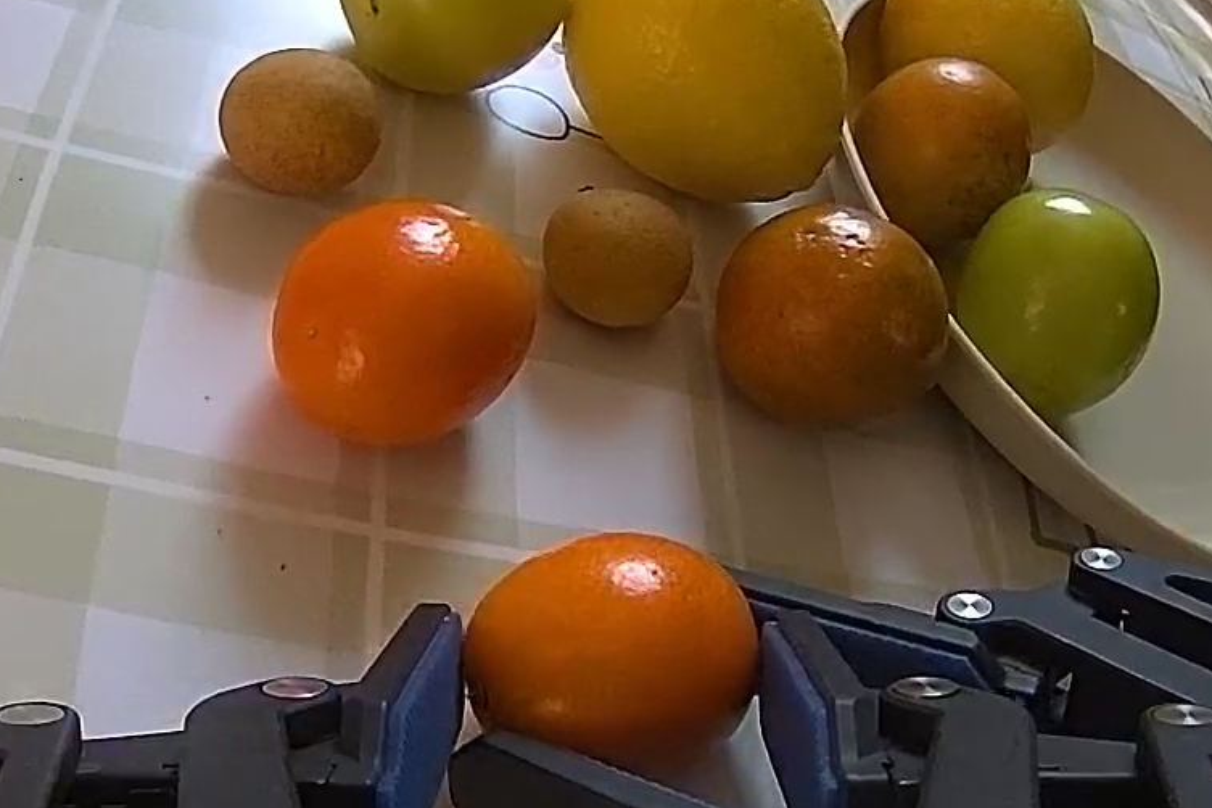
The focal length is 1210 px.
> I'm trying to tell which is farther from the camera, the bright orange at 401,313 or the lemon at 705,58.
lemon
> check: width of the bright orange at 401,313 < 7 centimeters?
Yes.
